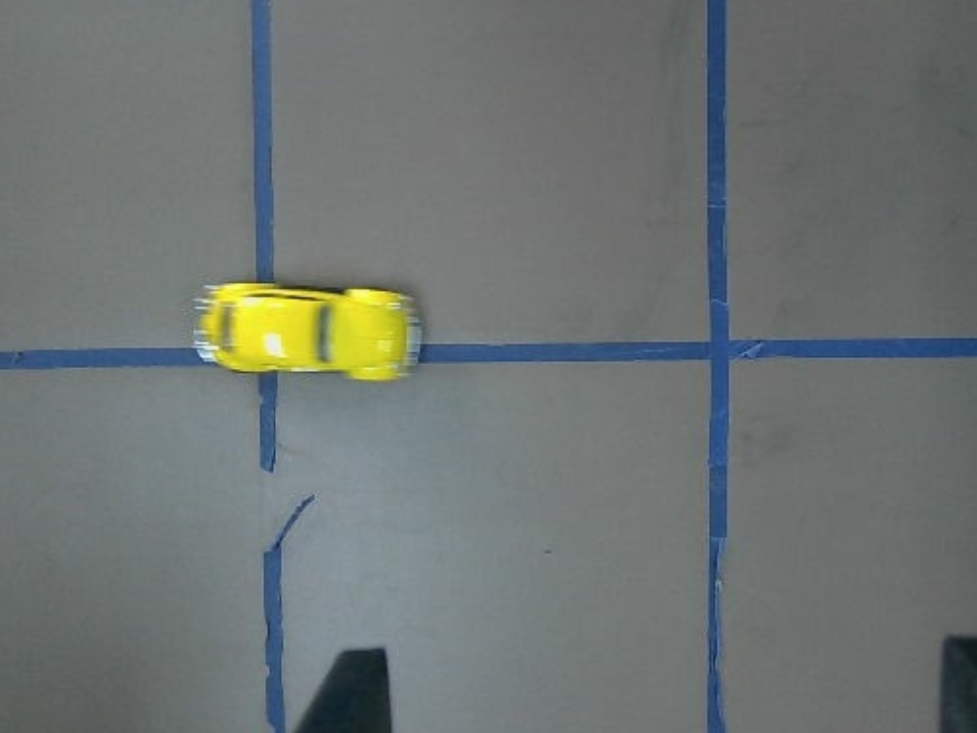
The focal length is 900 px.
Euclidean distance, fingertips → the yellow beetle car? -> 36.9 cm
